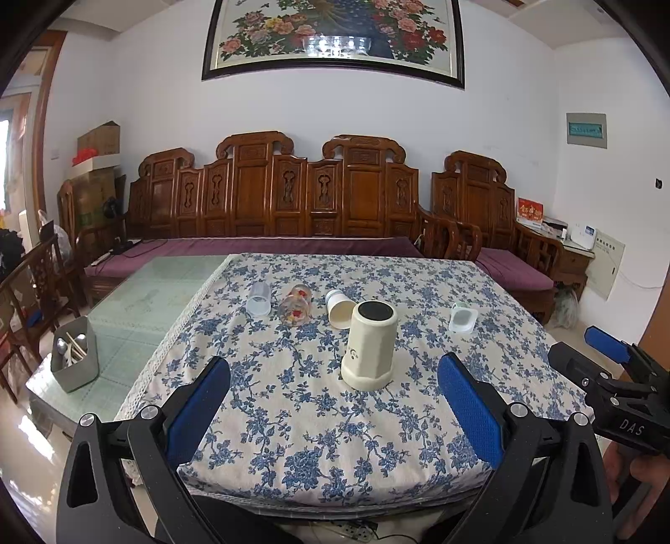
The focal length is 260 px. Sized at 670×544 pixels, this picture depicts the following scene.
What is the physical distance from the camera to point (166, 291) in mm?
673

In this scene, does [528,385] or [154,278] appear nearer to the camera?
[528,385]

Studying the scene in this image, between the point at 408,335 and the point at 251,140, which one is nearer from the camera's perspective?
the point at 408,335

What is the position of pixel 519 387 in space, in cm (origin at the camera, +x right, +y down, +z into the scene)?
(37.1, 20.6, 38.7)

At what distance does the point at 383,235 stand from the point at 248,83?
1.400 metres

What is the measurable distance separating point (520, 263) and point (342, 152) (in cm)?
133.0

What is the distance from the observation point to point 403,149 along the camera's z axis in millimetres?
1480

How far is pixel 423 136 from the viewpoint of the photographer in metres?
1.438

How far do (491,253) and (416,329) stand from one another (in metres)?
1.210

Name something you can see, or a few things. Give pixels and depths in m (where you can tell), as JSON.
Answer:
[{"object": "paper cup", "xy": [340, 309], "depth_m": 0.551}, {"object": "desk", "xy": [318, 444], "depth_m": 0.314}, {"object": "clear cup", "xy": [260, 298]}, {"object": "flowered glass", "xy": [295, 306]}, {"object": "small white container", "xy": [463, 317], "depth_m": 0.551}]

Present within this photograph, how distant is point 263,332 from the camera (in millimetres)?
539

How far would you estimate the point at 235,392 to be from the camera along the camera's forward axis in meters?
0.385

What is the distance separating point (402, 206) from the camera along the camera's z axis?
1545 mm

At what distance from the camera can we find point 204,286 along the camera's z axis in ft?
2.304

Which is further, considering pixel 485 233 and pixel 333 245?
pixel 485 233

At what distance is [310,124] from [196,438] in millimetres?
1731

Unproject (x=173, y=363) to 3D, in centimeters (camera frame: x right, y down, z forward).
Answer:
(-31.9, 15.6, 42.3)

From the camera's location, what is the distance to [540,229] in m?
1.456
